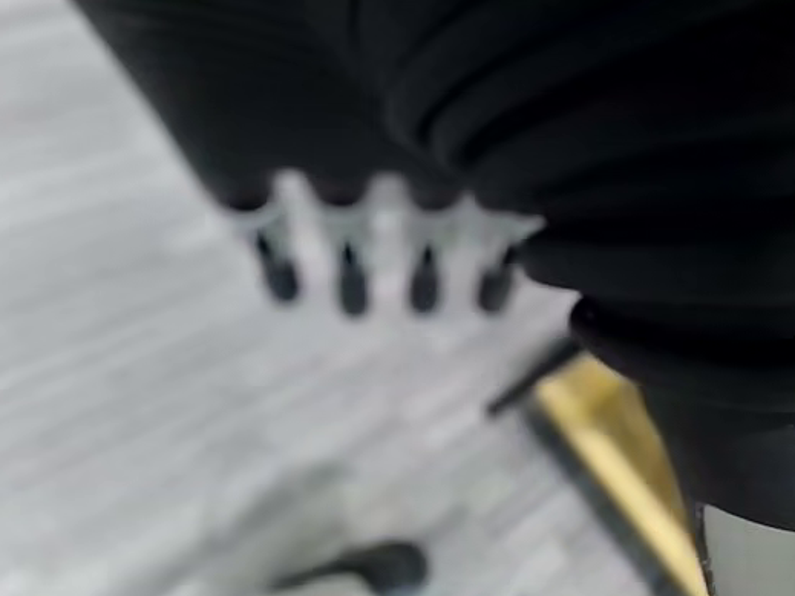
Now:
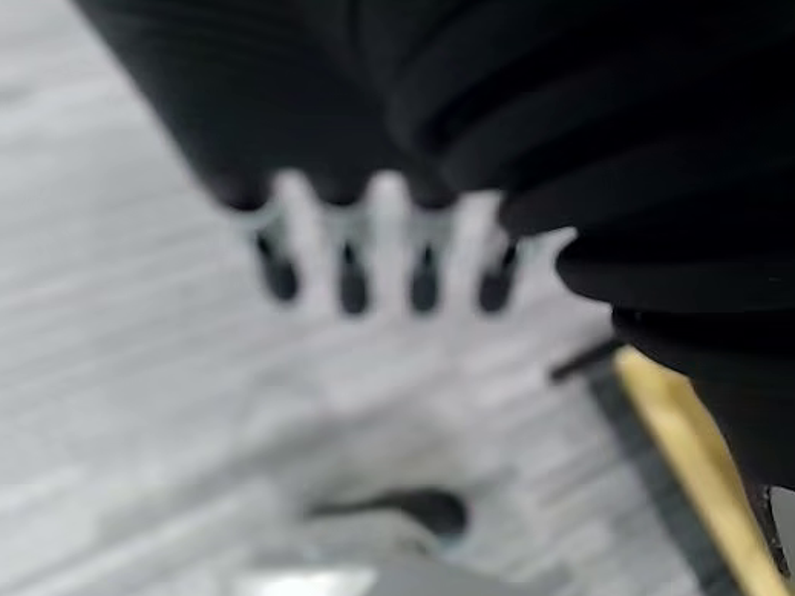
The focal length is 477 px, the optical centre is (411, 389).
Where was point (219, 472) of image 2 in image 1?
[172, 559]
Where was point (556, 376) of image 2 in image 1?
[492, 411]
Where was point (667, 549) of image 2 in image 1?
[617, 561]
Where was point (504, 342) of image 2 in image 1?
[440, 386]
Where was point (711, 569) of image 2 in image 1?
[660, 573]
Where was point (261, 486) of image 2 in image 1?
[216, 566]
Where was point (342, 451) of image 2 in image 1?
[295, 517]
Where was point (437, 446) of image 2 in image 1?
[388, 497]
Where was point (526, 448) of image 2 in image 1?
[473, 485]
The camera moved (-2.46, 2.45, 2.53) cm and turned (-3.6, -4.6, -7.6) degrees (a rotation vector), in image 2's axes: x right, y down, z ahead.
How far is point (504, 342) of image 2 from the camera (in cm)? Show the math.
Same point in image 1: (440, 386)
Lens distortion: small
Without the rotation = (440, 386) rotated by (3.6, 4.6, 7.6) degrees = (481, 362)
Parallax in x = 481 - 504 = -23 px
Pixels from centre = 481 - 411 = 70 px
Depth = (focal length × move right - pixels from centre × move ahead) / parallax = (477 × (-2.46) - 70 × 2.53) / (-23) = (-1173.42 - 177.1) / (-23) = -1350.52 / (-23) = 58.7 cm
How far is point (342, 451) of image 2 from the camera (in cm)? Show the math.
Same point in image 1: (295, 517)
Lens distortion: small
Without the rotation = (295, 517) rotated by (3.6, 4.6, 7.6) degrees = (323, 470)
Parallax in x = 323 - 342 = -19 px
Pixels from centre = 323 - 411 = -88 px
Depth = (focal length × move right - pixels from centre × move ahead) / parallax = (477 × (-2.46) - (-88) × 2.53) / (-19) = (-1173.42 - (-222.64)) / (-19) = -950.78 / (-19) = 50.0 cm
